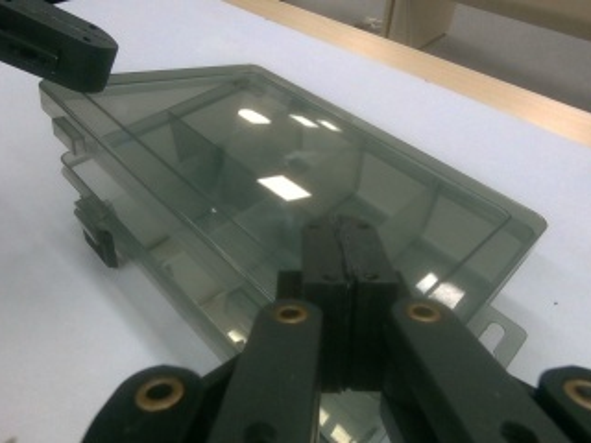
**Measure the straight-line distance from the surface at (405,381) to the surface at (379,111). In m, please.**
Estimated: 0.282 metres.

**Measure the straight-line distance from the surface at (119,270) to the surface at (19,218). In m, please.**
Estimated: 0.078 metres.

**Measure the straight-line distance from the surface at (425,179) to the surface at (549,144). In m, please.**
Estimated: 0.151 metres.

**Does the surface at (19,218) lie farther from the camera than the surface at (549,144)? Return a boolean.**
false

